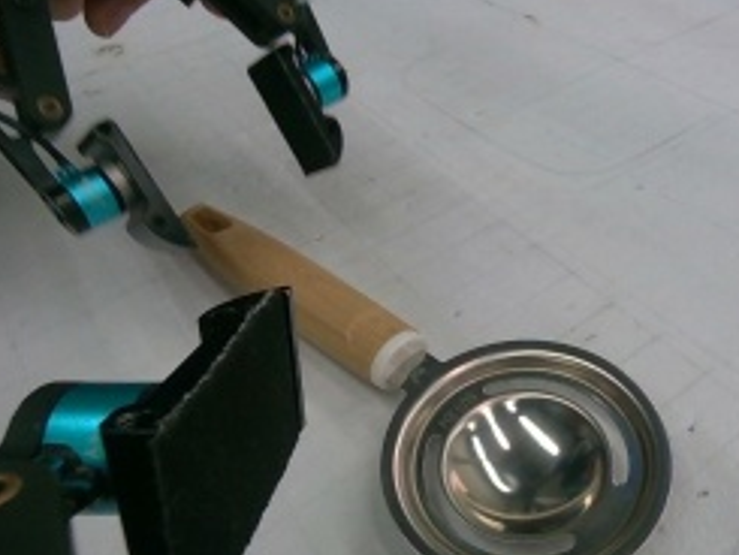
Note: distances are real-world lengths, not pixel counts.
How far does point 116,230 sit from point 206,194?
0.125 ft

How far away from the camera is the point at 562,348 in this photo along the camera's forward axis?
18.2 centimetres

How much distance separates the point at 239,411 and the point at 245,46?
0.361 m

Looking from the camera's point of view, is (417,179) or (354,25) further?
(354,25)

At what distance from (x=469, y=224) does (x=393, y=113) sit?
0.098m

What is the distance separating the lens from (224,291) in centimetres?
24.5

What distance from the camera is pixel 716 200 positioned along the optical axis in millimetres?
237

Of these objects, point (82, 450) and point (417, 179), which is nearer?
point (82, 450)

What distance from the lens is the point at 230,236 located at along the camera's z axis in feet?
0.787

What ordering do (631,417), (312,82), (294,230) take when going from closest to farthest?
(631,417)
(312,82)
(294,230)

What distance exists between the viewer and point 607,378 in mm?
172

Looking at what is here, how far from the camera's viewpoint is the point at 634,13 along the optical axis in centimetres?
37.2

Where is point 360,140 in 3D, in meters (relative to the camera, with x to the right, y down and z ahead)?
(-0.003, -0.063, 0.309)

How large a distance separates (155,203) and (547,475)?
0.417ft

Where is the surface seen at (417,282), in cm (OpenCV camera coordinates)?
(1.8, 0.2, 23.2)

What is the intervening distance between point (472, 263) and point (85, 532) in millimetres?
141

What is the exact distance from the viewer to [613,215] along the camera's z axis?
0.240 m

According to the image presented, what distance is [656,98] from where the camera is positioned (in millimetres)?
299

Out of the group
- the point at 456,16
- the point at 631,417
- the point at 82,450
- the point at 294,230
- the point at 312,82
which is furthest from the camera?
the point at 456,16

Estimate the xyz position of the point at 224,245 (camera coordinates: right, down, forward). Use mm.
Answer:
(-48, -11, 237)

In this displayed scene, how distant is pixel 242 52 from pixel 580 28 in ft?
0.643

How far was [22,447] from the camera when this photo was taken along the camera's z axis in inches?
2.95

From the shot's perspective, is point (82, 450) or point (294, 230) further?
point (294, 230)
